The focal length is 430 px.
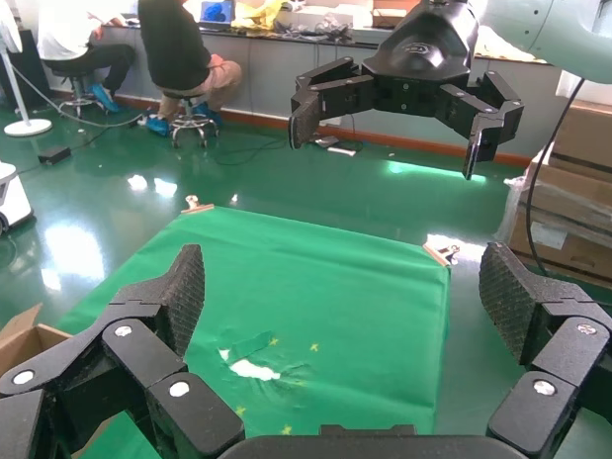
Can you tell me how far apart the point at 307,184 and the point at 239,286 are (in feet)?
6.878

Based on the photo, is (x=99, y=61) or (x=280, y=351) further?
(x=99, y=61)

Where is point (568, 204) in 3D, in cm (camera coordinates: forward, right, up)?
(180.1, 112.4, 10.8)

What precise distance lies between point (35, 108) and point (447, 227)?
3.874 m

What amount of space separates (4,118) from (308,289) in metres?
4.192

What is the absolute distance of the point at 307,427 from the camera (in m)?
0.543

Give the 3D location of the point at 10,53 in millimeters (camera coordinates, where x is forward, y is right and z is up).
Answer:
(3664, -2487, 1479)

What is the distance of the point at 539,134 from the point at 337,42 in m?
1.501

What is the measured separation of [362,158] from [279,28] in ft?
3.766

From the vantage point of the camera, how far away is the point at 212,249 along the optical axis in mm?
859

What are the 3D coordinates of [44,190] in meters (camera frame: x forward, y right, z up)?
(2.739, -1.646, 0.246)

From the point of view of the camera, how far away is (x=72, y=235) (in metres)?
2.318

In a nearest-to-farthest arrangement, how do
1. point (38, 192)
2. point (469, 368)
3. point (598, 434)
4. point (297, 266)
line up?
point (297, 266)
point (598, 434)
point (469, 368)
point (38, 192)

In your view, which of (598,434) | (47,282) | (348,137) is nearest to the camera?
(598,434)

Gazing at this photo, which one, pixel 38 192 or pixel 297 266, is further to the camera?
pixel 38 192

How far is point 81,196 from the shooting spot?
268.1cm

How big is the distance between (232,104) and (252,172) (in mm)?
1003

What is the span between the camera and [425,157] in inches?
125.65

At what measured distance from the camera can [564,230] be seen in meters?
1.866

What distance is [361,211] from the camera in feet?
8.312

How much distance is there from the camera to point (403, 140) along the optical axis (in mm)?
3327

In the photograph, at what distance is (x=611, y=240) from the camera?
1782 mm
